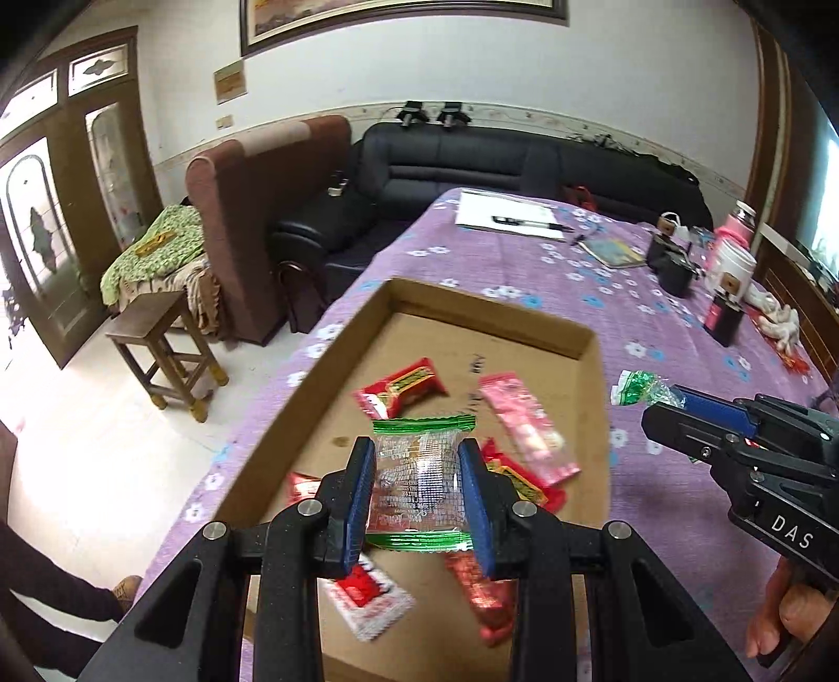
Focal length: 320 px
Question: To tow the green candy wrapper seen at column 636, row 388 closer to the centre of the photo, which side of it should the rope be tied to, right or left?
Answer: left

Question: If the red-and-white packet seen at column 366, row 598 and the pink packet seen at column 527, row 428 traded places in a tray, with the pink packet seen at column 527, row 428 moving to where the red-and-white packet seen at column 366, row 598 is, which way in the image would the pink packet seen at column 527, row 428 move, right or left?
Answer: left

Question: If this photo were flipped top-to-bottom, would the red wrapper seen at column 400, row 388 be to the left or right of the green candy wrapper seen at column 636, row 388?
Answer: left

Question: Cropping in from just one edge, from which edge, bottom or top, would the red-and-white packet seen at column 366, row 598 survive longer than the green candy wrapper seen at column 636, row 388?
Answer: top

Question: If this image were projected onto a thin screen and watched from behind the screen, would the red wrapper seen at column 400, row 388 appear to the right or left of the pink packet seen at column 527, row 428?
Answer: right

